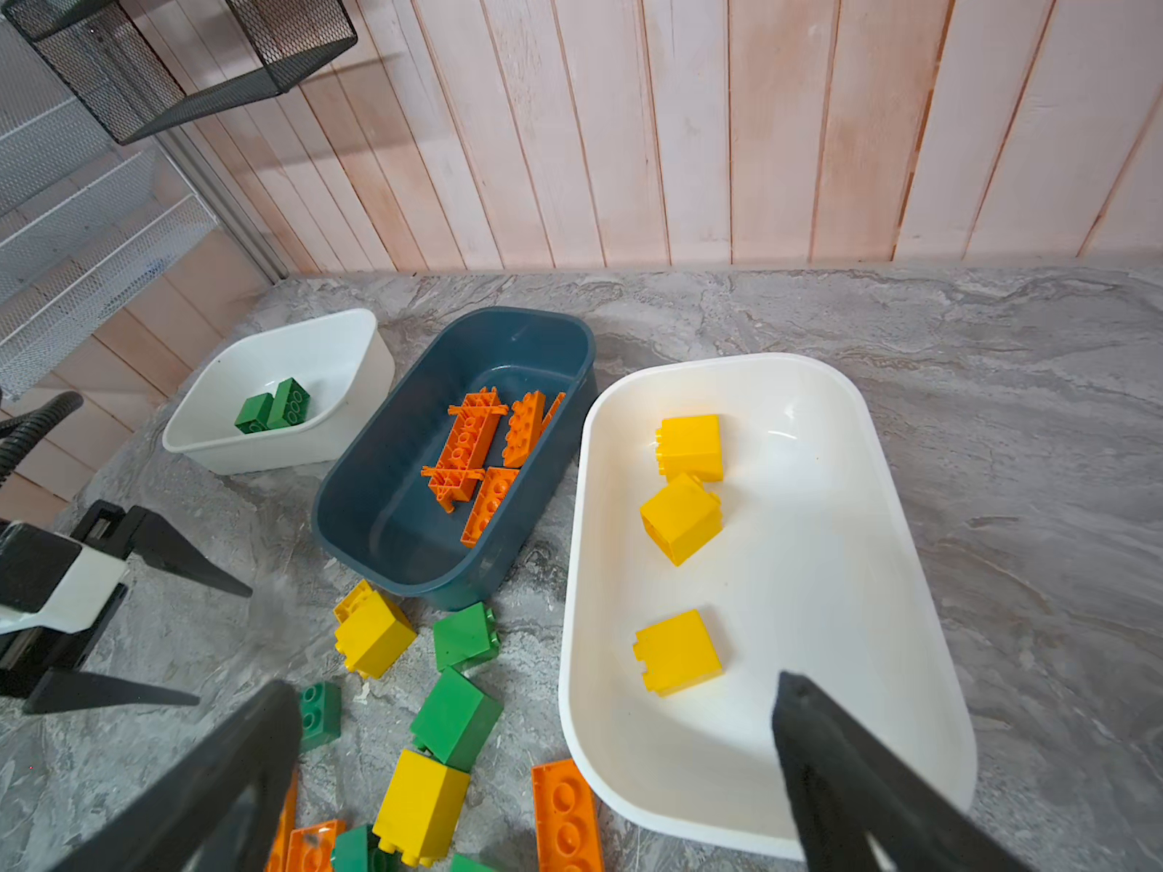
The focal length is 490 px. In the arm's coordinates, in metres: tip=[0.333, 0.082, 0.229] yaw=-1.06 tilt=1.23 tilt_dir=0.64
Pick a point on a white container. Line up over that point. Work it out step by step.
White container: at (805, 586)
Going straight down, the gripper lands at: (646, 805)
Gap right in the picture ≈ 0.100 m
Gap up in the picture ≈ 0.101 m
Picture right, in the arm's axes = (cos(yaw), sin(yaw)) = (cos(-1.06), sin(-1.06)) = (0.489, -0.872)
Picture up, in the arm's axes = (-sin(yaw), cos(yaw)) = (0.872, 0.489)
Move = gap right × picture right + gap up × picture up = 0.100 × (0.489, -0.872) + 0.101 × (0.872, 0.489) = (0.137, -0.038) m
New position = tip + move = (0.333, 0.082) + (0.137, -0.038) = (0.470, 0.044) m
Distance to move = √(0.137² + (-0.038)²) = 0.142 m
Lined up to begin with (within 0.02 m)? 0.142 ≥ 0.02, so no
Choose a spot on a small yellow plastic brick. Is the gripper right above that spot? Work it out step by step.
Small yellow plastic brick: at (674, 649)
Going straight down, the gripper lands at: (646, 805)
Gap right in the picture ≈ 0.020 m
Gap up in the picture ≈ 0.072 m
Picture right, in the arm's axes = (cos(yaw), sin(yaw)) = (cos(-1.06), sin(-1.06)) = (0.489, -0.872)
Picture up, in the arm's axes = (-sin(yaw), cos(yaw)) = (0.872, 0.489)
Move = gap right × picture right + gap up × picture up = 0.020 × (0.489, -0.872) + 0.072 × (0.872, 0.489) = (0.073, 0.018) m
New position = tip + move = (0.333, 0.082) + (0.073, 0.018) = (0.406, 0.100) m
Distance to move = √(0.073² + 0.018²) = 0.075 m
Lined up (within 0.02 m)? 0.075 ≥ 0.02, so no
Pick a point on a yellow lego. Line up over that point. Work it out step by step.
Yellow lego: at (416, 822)
Going straight down, the gripper lands at: (646, 805)
Gap right in the picture ≈ -0.126 m
Gap up in the picture ≈ 0.002 m
Picture right, in the arm's axes = (cos(yaw), sin(yaw)) = (cos(-1.06), sin(-1.06)) = (0.489, -0.872)
Picture up, in the arm's axes = (-sin(yaw), cos(yaw)) = (0.872, 0.489)
Move = gap right × picture right + gap up × picture up = -0.126 × (0.489, -0.872) + 0.002 × (0.872, 0.489) = (-0.060, 0.111) m
New position = tip + move = (0.333, 0.082) + (-0.060, 0.111) = (0.273, 0.193) m
Distance to move = √((-0.060)² + 0.111²) = 0.126 m
Lined up to begin with (within 0.02 m)? 0.126 ≥ 0.02, so no
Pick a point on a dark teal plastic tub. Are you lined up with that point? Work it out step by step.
Dark teal plastic tub: at (383, 525)
Going straight down, the gripper lands at: (646, 805)
Gap right in the picture ≈ -0.206 m
Gap up in the picture ≈ 0.201 m
Picture right, in the arm's axes = (cos(yaw), sin(yaw)) = (cos(-1.06), sin(-1.06)) = (0.489, -0.872)
Picture up, in the arm's axes = (-sin(yaw), cos(yaw)) = (0.872, 0.489)
Move = gap right × picture right + gap up × picture up = -0.206 × (0.489, -0.872) + 0.201 × (0.872, 0.489) = (0.075, 0.278) m
New position = tip + move = (0.333, 0.082) + (0.075, 0.278) = (0.408, 0.360) m
Distance to move = √(0.075² + 0.278²) = 0.288 m
Lined up (within 0.02 m)? 0.288 ≥ 0.02, so no
